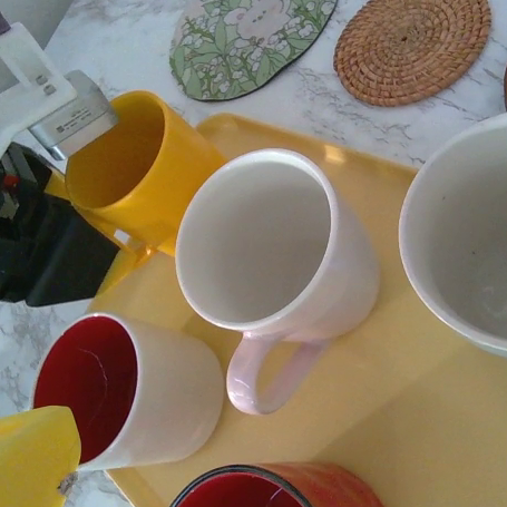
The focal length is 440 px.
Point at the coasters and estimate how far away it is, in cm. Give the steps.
Pixel: (412, 45)
Edge pixels: (335, 49), (483, 49)
Apparent span = 483 − 335 = 148 px
True span ≈ 10.6 cm
Distance from the camera = focal length × true span / apparent span = 440 × 10.6 / 148 = 31.5 cm
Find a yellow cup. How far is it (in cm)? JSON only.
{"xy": [130, 158], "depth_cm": 28.8}
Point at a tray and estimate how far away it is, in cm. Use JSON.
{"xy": [437, 392], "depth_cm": 22.9}
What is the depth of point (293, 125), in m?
0.334
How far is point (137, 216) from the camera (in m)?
0.247
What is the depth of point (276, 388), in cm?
20.0
